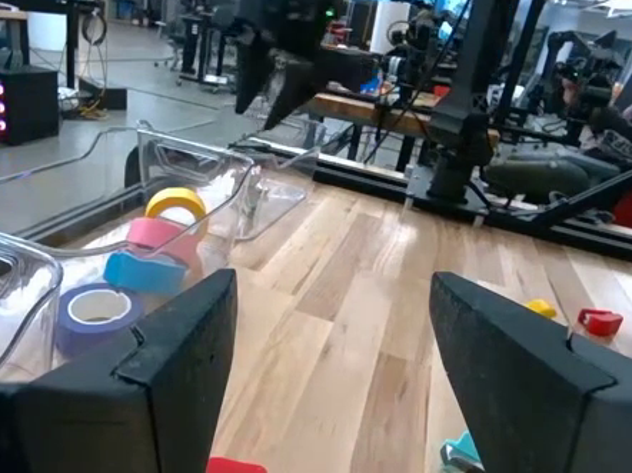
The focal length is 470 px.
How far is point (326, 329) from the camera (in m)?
0.41
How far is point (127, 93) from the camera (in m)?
4.76
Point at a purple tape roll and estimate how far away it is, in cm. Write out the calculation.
Location: (102, 309)
Edges: (56, 332), (129, 293)
Size in pixels = sqrt((129 - 56)^2 + (332 - 293)^2) = 83 px
Physical size: about 5.6 cm
Distance from the camera = focal length * physical size / size in pixels = 470 * 5.6 / 83 = 31.7 cm
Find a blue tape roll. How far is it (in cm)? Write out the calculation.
Location: (135, 273)
Edges: (106, 268), (184, 277)
Size in pixels = sqrt((184 - 106)^2 + (277 - 268)^2) = 79 px
Physical size: about 6.2 cm
Distance from the camera = focal length * physical size / size in pixels = 470 * 6.2 / 79 = 36.9 cm
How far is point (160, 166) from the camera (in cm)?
58.7
